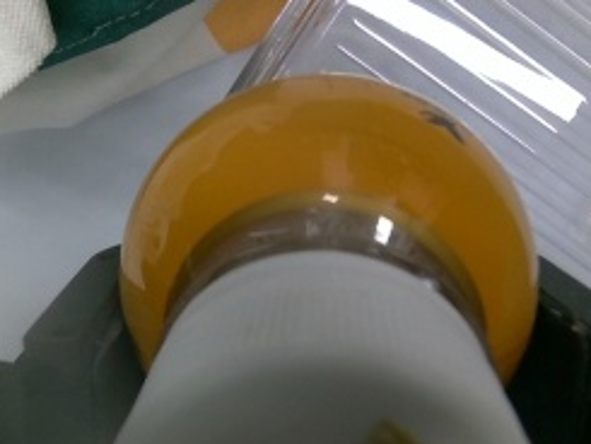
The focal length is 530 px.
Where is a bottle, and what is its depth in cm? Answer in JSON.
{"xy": [384, 196], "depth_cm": 7.3}
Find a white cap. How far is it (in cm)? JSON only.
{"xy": [322, 421], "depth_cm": 5.1}
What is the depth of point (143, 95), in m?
0.198
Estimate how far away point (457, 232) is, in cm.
7.6
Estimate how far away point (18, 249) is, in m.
0.220
